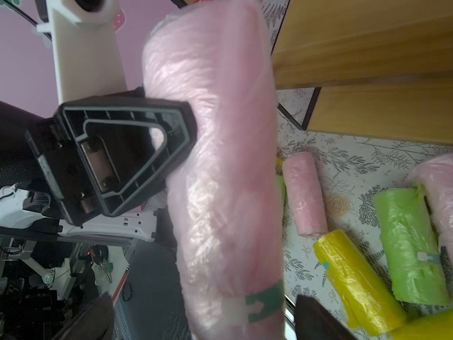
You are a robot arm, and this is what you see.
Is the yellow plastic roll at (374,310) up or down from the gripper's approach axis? down
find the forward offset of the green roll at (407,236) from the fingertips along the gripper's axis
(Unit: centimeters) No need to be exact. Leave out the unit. 17
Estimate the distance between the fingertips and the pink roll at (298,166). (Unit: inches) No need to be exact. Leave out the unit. 15
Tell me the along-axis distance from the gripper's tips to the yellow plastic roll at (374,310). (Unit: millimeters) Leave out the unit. 136
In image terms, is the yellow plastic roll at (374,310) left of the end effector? no
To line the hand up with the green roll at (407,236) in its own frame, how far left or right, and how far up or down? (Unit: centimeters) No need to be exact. right by 26; down by 10
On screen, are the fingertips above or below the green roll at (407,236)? below
